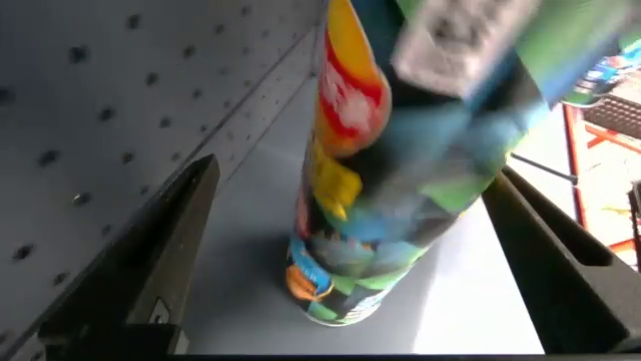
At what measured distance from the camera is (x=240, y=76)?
0.214 metres

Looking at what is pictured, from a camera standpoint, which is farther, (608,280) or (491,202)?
(491,202)

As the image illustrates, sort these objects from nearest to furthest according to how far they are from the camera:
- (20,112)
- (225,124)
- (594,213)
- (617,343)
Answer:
1. (617,343)
2. (20,112)
3. (225,124)
4. (594,213)

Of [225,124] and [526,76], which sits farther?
[225,124]

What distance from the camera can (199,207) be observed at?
0.342ft

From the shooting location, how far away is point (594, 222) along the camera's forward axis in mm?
313

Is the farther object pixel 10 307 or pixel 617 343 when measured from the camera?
pixel 10 307

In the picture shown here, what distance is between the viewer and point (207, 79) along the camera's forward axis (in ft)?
0.591

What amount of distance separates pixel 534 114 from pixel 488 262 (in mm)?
216

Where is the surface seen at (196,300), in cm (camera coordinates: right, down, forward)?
(-7.5, 7.2, 19.8)

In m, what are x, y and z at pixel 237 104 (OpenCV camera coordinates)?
(-0.057, -0.053, 0.225)

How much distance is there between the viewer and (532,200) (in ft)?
0.314

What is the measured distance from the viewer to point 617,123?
27.38 inches

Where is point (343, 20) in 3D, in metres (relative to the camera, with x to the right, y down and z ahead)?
(0.005, -0.036, 0.073)

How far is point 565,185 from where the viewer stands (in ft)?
1.107

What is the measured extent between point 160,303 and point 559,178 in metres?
0.393

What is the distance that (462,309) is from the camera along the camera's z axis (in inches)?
9.03

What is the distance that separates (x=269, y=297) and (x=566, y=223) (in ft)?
0.548

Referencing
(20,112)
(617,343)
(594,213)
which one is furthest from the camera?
(594,213)

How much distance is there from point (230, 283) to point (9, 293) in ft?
0.358

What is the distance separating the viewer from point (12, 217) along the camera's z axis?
10.7cm

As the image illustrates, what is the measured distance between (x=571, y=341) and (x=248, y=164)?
0.229 metres

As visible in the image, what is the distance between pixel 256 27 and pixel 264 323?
0.184 m
